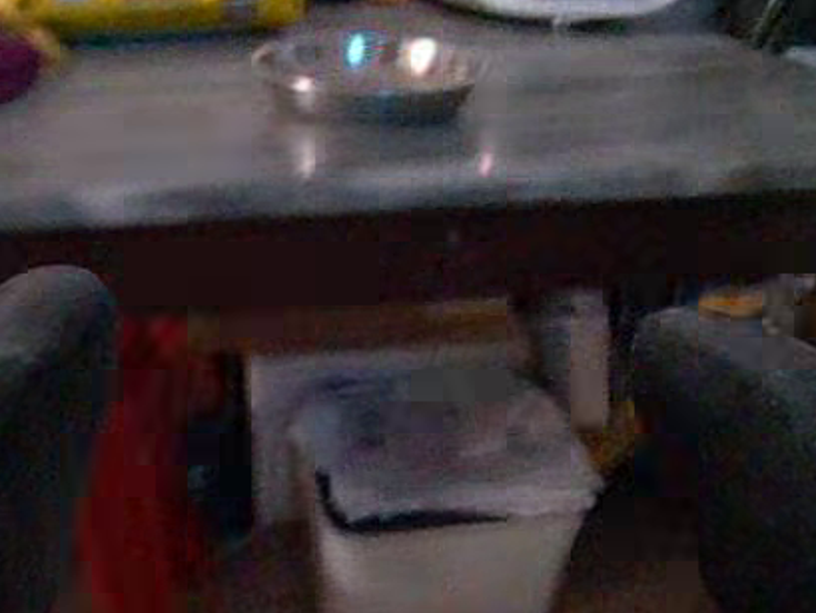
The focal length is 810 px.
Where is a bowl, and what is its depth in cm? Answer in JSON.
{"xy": [398, 64], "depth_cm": 56.3}
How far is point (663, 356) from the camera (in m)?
0.096
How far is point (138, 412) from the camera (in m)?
0.683
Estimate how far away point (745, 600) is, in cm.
7.9
